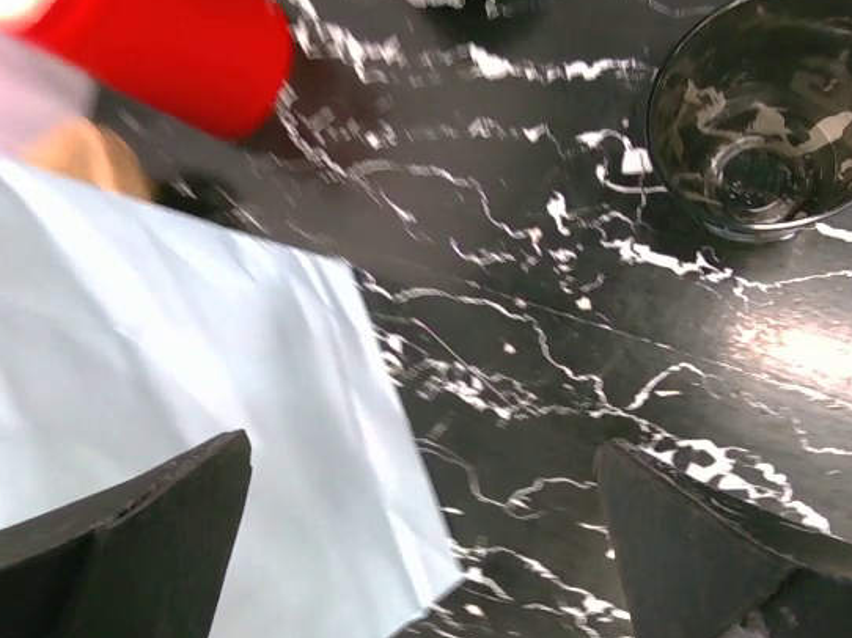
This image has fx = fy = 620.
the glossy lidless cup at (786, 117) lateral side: Right
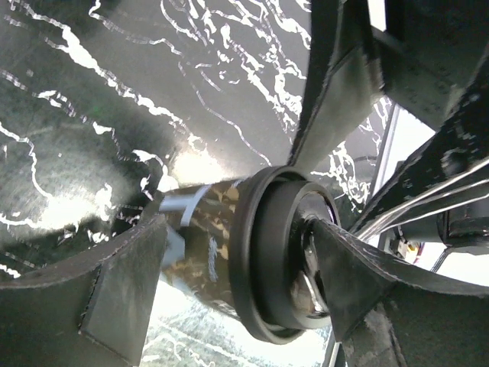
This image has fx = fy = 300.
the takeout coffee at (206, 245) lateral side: Left
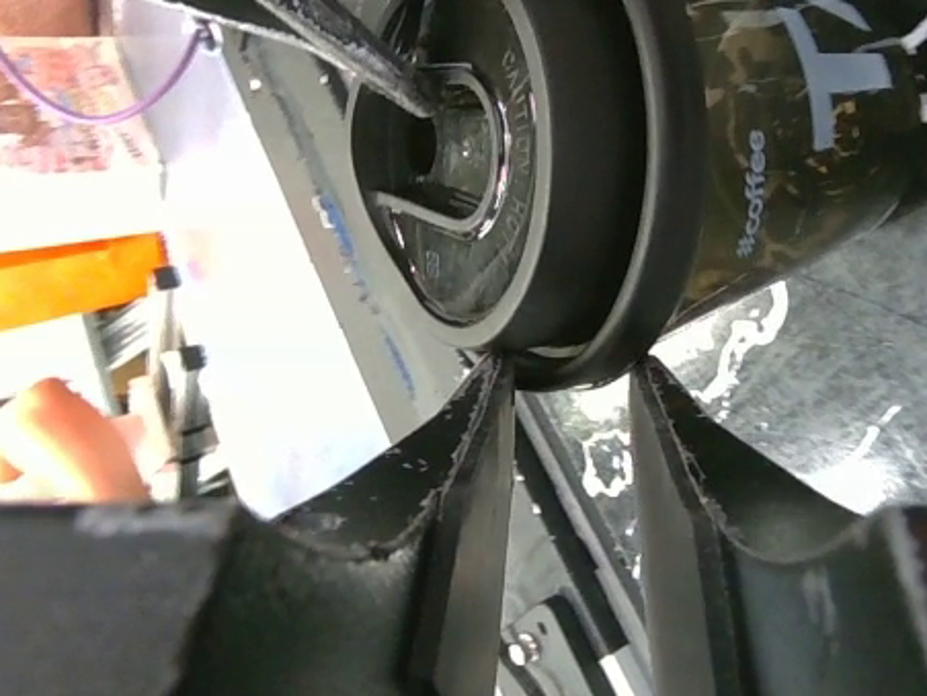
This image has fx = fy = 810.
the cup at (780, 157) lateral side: Right
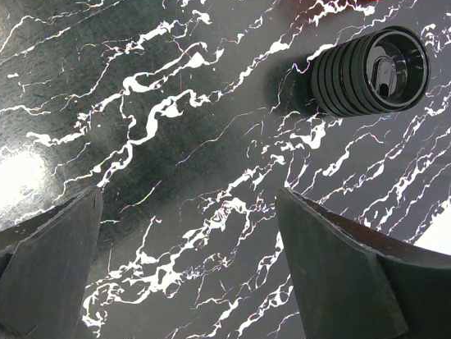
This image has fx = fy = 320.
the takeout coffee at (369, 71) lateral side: Right
